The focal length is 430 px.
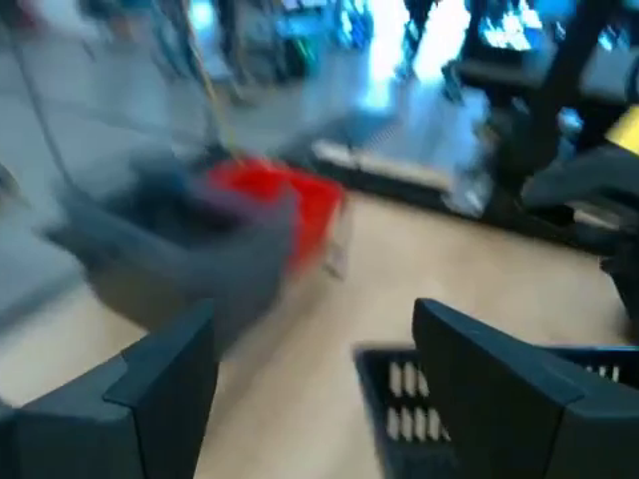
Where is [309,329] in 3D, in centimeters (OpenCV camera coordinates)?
(-1.3, 10.4, 49.6)

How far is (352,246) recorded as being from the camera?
25.68 inches

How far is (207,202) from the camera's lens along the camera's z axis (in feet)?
1.499

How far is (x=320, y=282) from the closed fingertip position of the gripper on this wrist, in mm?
462

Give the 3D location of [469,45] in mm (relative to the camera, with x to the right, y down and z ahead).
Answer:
(379, -494, 1132)

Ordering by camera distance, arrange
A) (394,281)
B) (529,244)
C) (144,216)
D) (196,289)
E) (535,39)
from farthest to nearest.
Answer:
(535,39)
(529,244)
(394,281)
(144,216)
(196,289)

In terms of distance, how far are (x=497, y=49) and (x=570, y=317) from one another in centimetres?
78.3

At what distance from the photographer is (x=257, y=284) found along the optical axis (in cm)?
40.3

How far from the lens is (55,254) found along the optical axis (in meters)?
2.056

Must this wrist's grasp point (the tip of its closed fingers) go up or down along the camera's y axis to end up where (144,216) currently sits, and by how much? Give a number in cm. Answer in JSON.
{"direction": "up", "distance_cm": 4.7}

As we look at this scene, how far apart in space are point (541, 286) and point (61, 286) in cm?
193.6

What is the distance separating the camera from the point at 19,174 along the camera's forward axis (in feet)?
9.050

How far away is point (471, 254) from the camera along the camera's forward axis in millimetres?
659

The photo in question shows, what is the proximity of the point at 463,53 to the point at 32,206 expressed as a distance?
2489 millimetres

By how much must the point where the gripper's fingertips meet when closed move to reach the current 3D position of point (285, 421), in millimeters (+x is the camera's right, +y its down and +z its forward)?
(-32, 148, 283)

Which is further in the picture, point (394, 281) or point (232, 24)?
point (232, 24)

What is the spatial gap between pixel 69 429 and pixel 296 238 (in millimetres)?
420

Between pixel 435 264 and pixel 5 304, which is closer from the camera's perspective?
pixel 435 264

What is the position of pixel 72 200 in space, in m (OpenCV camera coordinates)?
(-0.226, -0.036, 0.373)

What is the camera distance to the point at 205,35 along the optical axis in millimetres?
4631

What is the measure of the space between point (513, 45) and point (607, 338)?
0.799 m

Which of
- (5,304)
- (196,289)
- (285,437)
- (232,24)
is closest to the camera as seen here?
(196,289)

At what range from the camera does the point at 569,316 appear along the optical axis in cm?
55.9

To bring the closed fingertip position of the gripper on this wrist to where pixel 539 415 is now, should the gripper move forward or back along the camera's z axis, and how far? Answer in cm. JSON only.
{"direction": "back", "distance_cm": 4.3}

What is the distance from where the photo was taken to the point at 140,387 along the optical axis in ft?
0.196

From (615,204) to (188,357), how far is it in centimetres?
19.1
